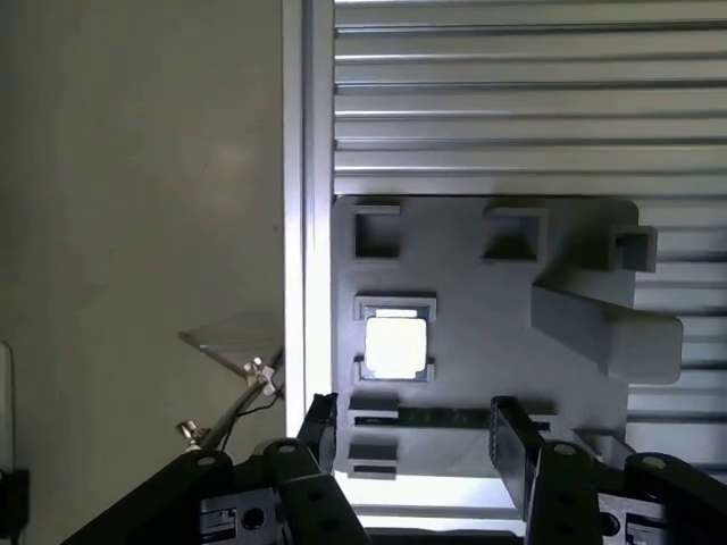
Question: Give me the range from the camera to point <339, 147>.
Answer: approx. 322 millimetres

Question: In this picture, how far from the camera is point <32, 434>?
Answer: approx. 1169 millimetres

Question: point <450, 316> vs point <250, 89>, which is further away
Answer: point <250, 89>

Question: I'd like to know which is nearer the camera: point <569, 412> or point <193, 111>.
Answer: point <569, 412>

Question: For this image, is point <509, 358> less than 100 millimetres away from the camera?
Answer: no

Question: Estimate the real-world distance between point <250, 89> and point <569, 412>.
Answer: approx. 1034 millimetres

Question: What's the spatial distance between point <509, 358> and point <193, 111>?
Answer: approx. 1040 millimetres

